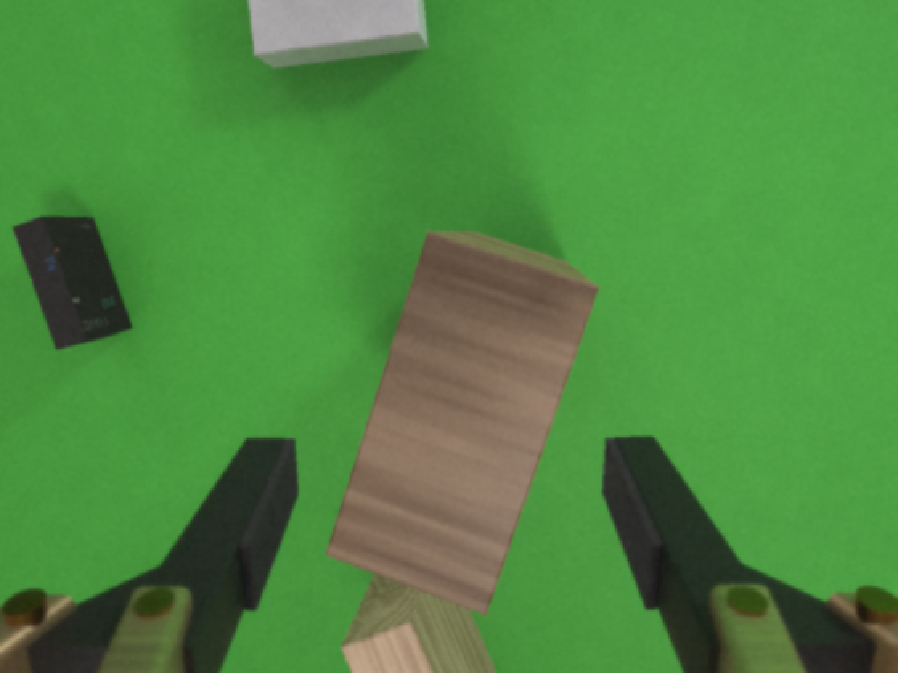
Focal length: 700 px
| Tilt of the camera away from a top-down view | 11 deg |
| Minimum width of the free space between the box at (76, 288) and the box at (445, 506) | 16.0 centimeters |
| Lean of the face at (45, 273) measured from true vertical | 90 deg |
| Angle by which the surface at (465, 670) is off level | 90 deg |
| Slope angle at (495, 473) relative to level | 0 deg |
